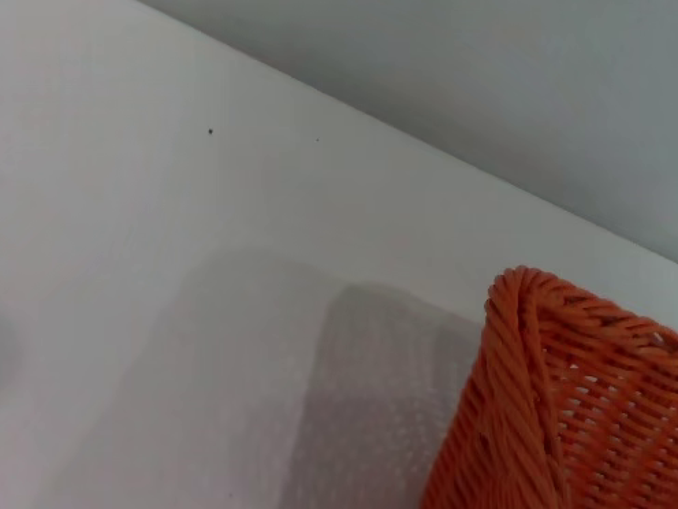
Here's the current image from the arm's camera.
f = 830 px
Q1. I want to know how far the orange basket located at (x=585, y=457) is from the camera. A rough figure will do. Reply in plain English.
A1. The distance from the camera to the orange basket located at (x=585, y=457) is 12 inches.

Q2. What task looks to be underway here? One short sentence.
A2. The camera seems to be viewing a woven basket on a white surface, but no clear action is visible.

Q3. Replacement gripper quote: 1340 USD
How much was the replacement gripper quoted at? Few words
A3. 1340 USD

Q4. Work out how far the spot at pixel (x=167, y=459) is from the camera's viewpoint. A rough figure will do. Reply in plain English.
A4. The picture puts the spot at pixel (x=167, y=459) at a depth of 10 inches.

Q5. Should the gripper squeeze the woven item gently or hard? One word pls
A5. Gently

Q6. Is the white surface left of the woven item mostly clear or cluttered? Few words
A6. mostly clear

